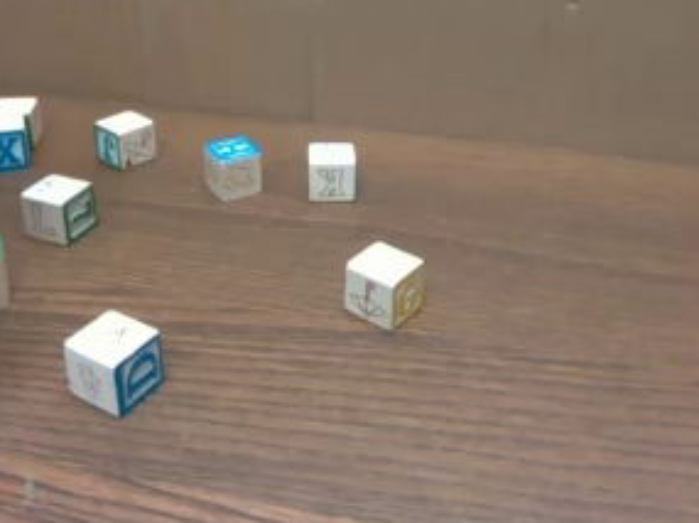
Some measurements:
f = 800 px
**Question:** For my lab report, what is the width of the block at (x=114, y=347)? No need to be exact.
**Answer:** About 5cm

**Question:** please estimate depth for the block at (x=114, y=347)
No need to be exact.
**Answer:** About 35cm

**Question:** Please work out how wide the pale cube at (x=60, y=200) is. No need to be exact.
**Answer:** About 4cm

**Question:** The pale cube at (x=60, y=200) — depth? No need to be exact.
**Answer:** About 46cm

